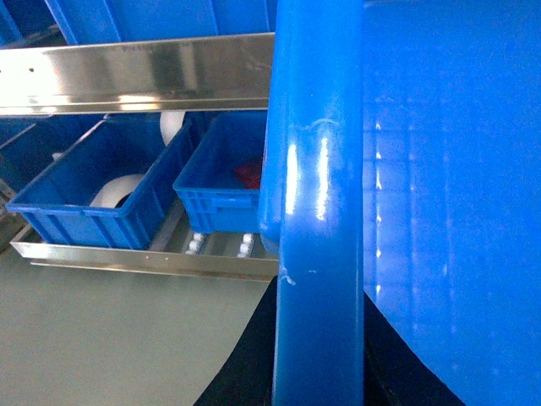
Q: Does the blue crate near 115,139 stretch wider than 1000 millimeters?
A: No.
Q: Compute the norm of the vector from the blue box near 87,21 to the blue crate near 115,139. Answer in millimetres. Leave out the unit.
A: 768
